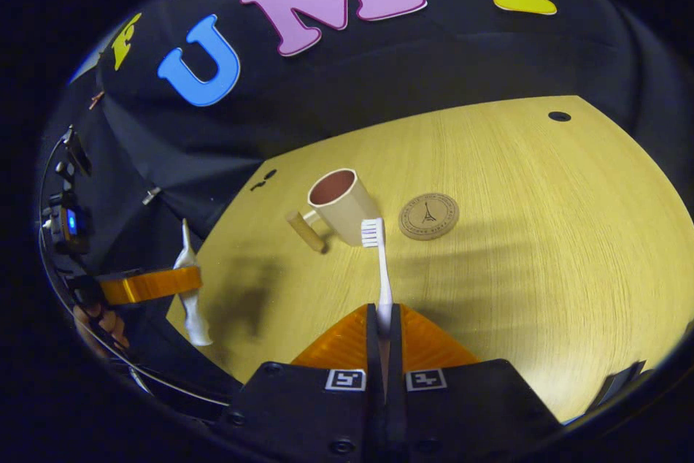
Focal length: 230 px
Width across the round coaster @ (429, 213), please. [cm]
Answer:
8.4
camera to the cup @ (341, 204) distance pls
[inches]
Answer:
10.9
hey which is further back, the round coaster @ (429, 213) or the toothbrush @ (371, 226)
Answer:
round coaster
